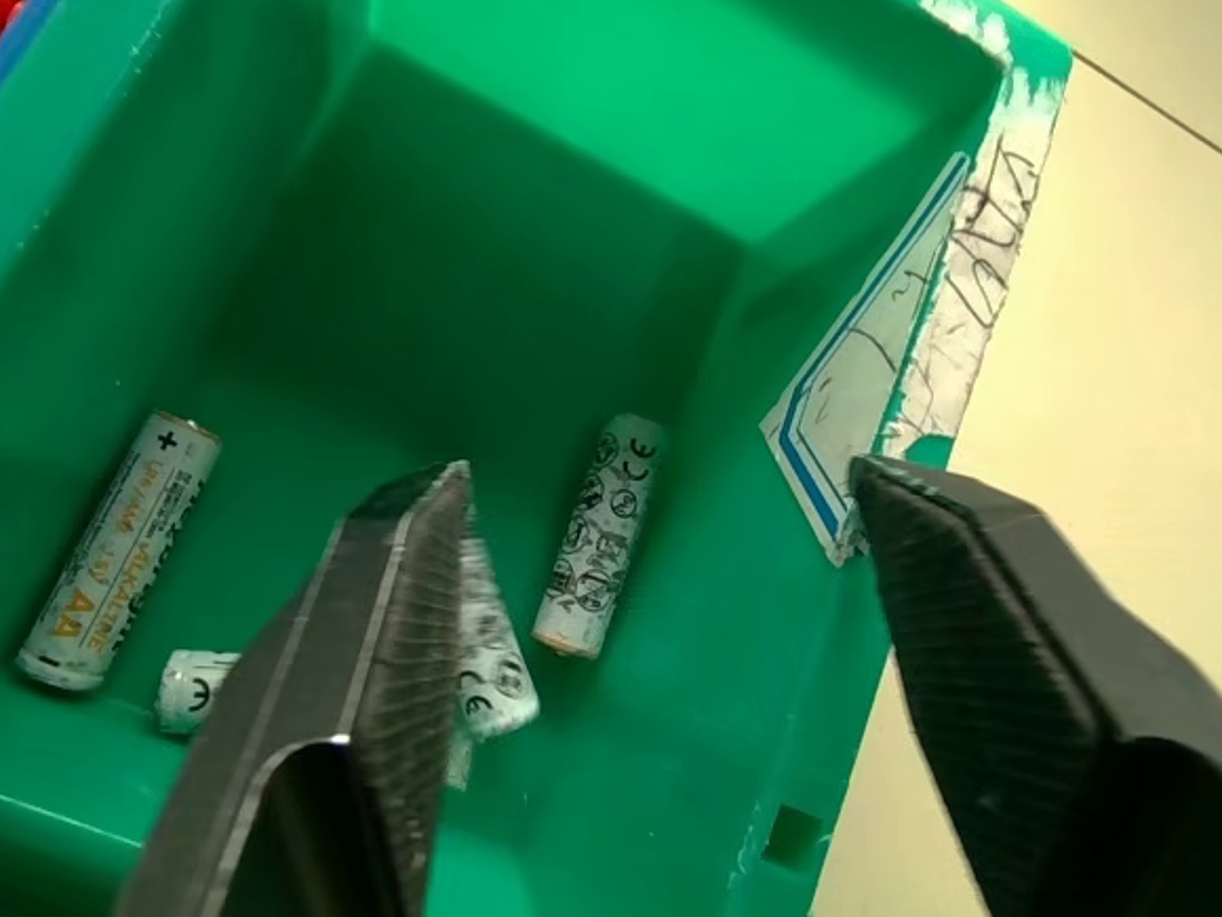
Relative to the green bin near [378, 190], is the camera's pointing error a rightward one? yes
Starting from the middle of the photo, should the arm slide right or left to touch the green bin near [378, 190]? left
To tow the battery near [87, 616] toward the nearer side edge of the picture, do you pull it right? no
